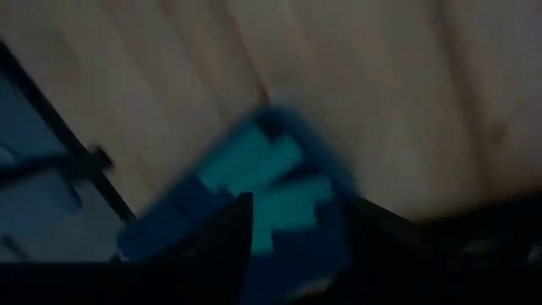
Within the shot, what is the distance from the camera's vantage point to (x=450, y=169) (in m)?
0.219

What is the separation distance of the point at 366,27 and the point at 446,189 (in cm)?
14.8

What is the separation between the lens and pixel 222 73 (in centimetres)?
21.7

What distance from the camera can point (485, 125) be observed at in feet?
0.659

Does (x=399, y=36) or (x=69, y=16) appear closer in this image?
(x=399, y=36)

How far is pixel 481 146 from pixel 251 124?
0.591ft

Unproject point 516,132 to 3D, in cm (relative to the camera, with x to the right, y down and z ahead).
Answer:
(17.8, -1.6, 19.9)

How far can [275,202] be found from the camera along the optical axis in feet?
0.738

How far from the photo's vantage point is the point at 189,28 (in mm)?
206

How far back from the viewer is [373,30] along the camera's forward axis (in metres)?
0.186

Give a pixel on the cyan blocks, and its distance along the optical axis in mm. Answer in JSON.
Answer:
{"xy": [263, 195], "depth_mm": 225}

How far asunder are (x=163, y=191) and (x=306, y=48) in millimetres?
195

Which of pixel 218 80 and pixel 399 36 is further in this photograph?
pixel 218 80

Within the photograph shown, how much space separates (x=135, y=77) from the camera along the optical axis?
23.1 cm

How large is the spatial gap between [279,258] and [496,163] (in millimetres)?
187

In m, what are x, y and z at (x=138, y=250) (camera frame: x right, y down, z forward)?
(-0.111, 0.079, 0.223)

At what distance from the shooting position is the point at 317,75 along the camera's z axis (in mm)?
206

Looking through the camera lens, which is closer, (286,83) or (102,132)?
(286,83)
